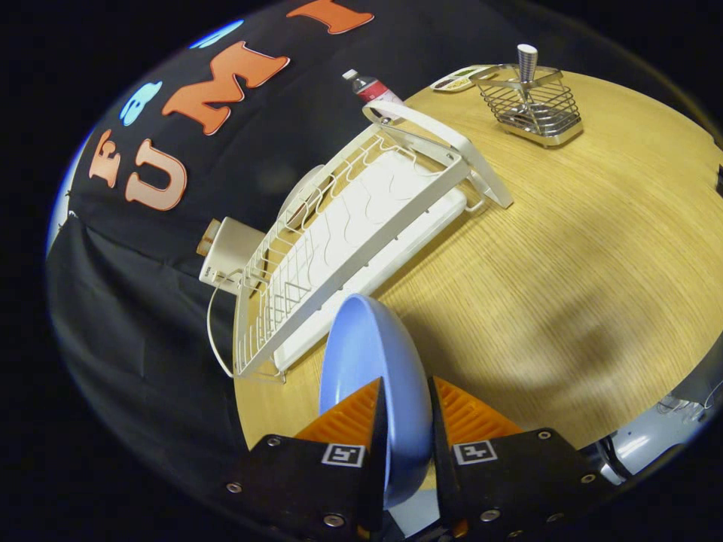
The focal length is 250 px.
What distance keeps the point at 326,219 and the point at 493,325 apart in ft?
1.218

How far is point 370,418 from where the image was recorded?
0.295 ft

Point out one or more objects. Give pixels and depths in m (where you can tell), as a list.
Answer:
- white wire dish rack (349, 242)
- small dish (458, 80)
- wire basket (534, 106)
- wooden table (575, 248): 0.131 m
- small white box (229, 252): 0.529 m
- light blue plate (364, 354)

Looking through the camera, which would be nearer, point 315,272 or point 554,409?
point 554,409

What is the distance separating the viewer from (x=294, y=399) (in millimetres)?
320

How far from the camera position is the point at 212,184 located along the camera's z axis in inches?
26.75

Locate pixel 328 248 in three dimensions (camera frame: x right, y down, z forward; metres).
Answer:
(-0.054, -0.043, 0.400)

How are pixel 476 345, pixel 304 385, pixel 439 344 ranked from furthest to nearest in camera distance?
pixel 304 385 > pixel 439 344 > pixel 476 345

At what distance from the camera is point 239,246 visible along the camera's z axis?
569 mm

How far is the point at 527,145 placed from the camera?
197 millimetres

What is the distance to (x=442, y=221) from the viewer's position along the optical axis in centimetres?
21.1

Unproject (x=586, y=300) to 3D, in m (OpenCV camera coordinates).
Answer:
(0.148, 0.022, 0.113)

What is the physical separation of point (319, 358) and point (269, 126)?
0.716m

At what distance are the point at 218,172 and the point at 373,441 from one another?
2.883 feet

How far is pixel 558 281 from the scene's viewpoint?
0.134 m

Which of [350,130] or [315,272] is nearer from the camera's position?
[315,272]

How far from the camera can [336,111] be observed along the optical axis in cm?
57.5

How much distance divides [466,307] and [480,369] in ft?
0.196
